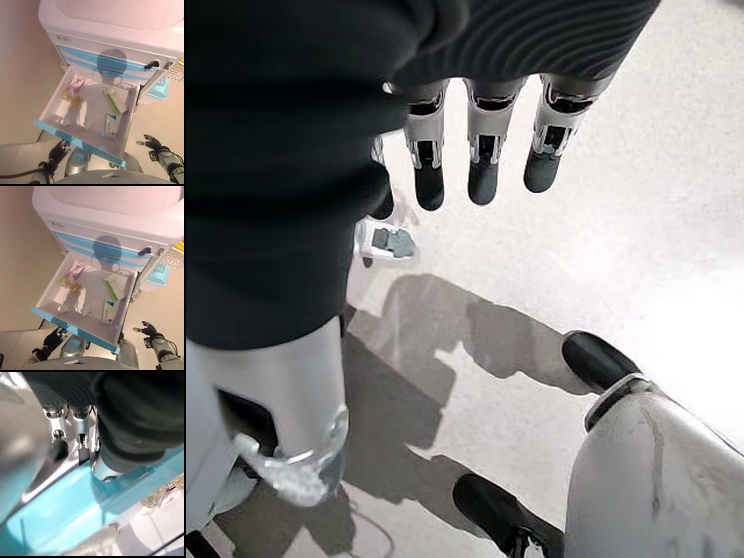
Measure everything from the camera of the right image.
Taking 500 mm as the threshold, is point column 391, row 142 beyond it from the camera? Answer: yes
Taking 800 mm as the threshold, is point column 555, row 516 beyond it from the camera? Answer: no
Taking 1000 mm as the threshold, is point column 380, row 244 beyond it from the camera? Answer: no
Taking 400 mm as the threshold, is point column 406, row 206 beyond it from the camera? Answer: yes
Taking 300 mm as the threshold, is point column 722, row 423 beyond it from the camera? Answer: yes
